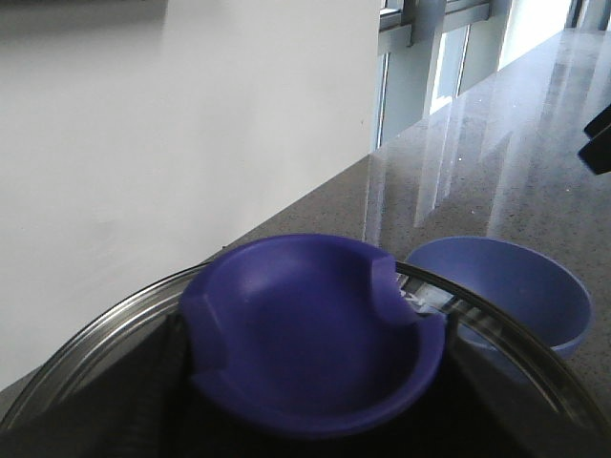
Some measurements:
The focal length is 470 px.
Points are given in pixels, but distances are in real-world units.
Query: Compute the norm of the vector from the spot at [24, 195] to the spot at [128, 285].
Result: 5.5 inches
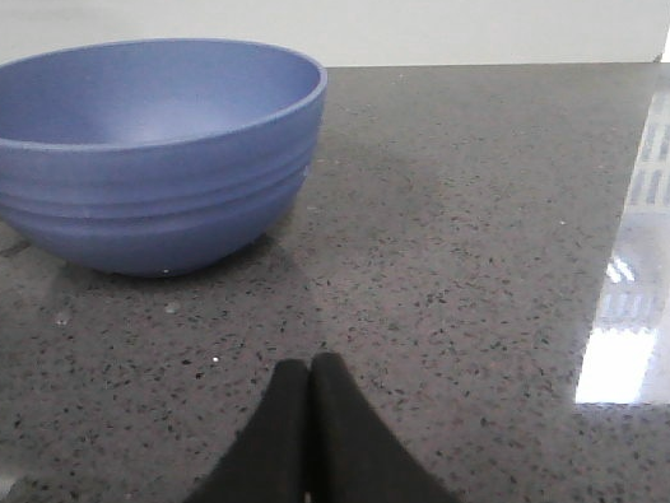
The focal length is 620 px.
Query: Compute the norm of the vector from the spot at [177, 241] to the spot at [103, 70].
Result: 5.4 inches
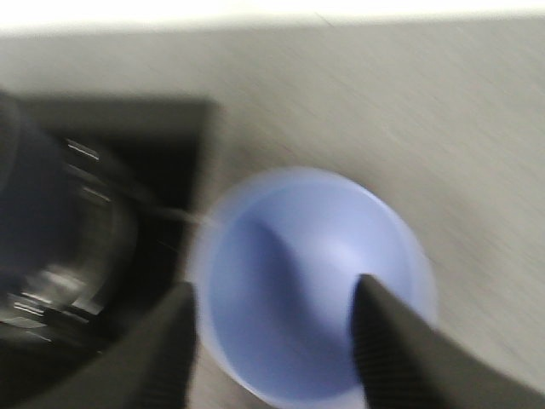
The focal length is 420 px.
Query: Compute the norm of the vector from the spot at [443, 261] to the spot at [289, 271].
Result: 4.8 inches
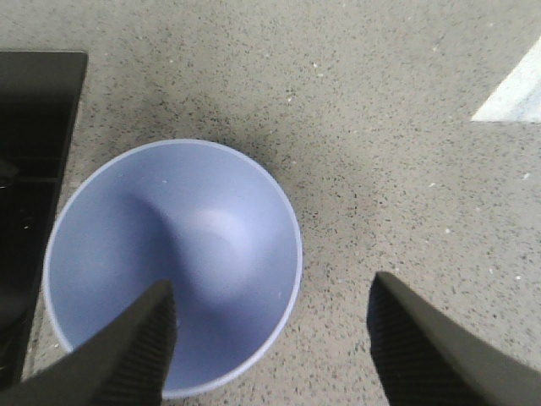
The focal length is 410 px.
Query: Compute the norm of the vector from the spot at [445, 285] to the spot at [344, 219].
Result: 3.3 inches
